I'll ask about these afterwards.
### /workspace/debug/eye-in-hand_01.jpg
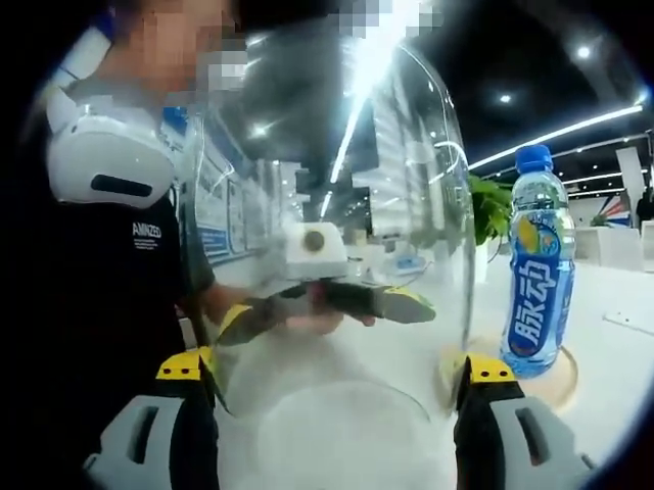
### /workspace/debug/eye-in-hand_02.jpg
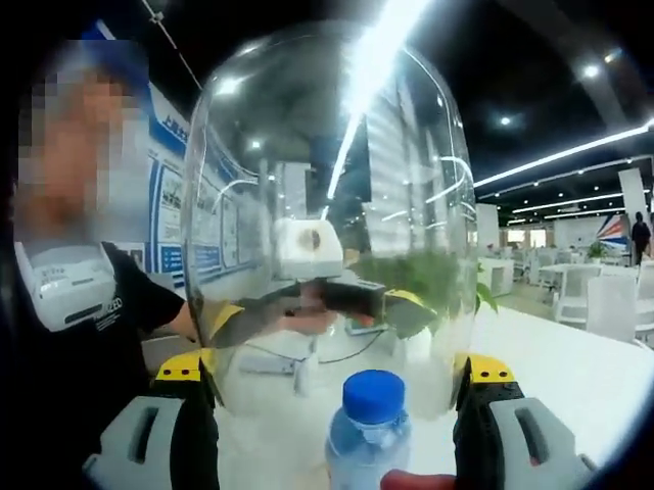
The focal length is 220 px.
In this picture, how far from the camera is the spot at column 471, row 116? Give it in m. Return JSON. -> {"result_m": 1.99}
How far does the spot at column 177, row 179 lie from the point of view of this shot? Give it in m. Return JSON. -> {"result_m": 1.77}
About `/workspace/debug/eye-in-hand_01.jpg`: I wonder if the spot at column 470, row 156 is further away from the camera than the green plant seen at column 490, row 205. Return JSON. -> {"result": true}
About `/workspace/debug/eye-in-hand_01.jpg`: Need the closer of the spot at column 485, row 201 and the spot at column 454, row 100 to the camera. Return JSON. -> {"result": "spot at column 485, row 201"}
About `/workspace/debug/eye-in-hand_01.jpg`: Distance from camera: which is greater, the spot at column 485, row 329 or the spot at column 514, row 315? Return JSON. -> {"result": "spot at column 485, row 329"}
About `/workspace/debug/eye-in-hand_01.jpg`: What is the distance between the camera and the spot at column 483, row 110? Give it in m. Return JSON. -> {"result_m": 2.09}
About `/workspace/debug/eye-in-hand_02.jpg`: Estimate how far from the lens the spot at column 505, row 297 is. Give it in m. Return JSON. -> {"result_m": 2.85}
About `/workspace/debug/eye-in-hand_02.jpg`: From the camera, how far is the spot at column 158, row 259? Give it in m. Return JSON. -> {"result_m": 1.50}
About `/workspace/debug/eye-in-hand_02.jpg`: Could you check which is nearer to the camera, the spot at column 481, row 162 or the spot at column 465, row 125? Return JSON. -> {"result": "spot at column 465, row 125"}
